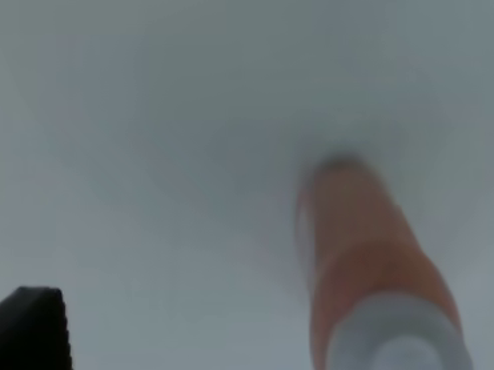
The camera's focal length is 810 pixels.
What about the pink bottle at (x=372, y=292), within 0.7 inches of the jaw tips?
No.

